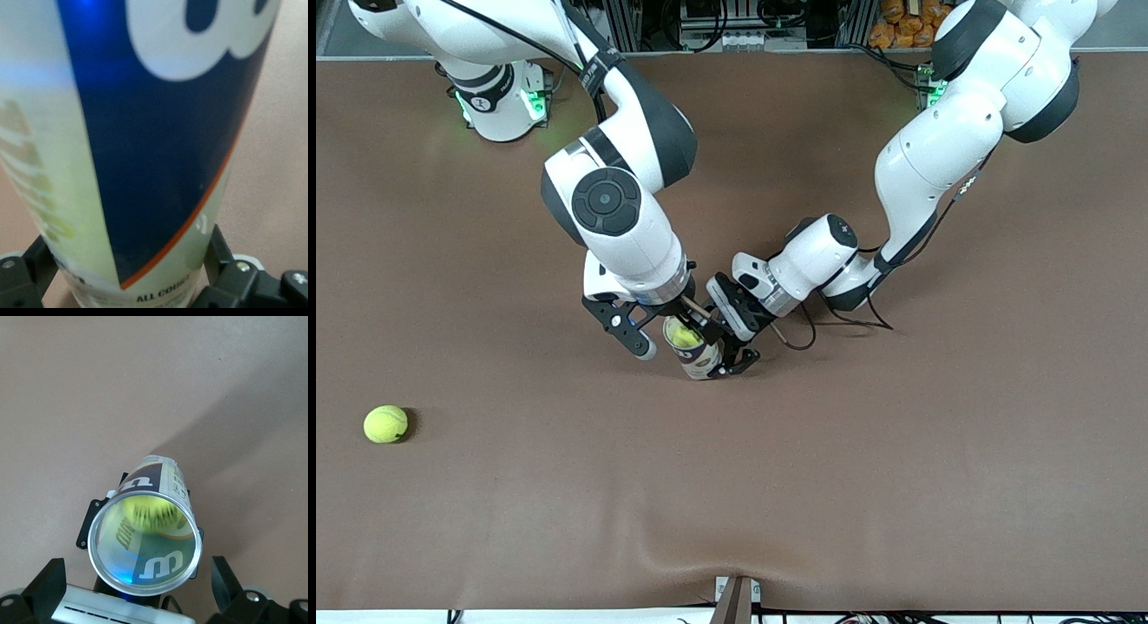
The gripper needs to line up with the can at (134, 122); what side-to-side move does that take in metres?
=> right by 0.007 m
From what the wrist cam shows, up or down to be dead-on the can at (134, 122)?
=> up
